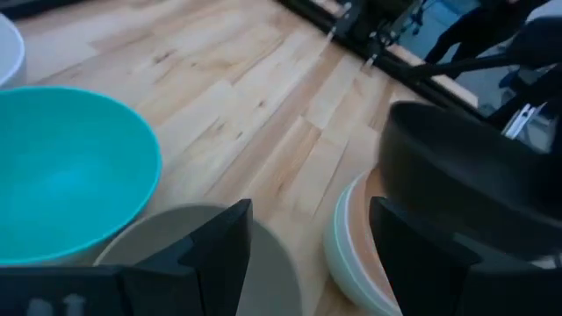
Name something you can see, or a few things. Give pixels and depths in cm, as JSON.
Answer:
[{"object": "grey-taupe bowl", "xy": [270, 277], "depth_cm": 24.0}]

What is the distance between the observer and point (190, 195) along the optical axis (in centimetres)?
31.2

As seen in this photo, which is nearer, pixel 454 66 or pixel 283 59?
pixel 283 59

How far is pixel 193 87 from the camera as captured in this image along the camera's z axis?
405 millimetres

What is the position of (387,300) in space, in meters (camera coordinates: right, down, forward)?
(0.085, 0.114, 0.230)

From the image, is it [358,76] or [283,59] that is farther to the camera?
[358,76]

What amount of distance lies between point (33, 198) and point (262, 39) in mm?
437

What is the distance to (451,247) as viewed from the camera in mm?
65

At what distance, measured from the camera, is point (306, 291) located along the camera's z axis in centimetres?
29.9

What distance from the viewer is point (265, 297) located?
238mm

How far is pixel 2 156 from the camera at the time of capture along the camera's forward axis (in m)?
0.23

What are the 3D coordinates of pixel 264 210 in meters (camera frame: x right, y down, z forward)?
(-0.022, 0.058, 0.335)

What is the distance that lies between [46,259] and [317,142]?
340mm

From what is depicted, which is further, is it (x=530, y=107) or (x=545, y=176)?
(x=530, y=107)

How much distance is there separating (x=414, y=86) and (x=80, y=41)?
63.0 cm

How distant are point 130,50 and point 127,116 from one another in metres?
0.20

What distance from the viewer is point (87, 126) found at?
26.1 centimetres

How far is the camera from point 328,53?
1.987 feet
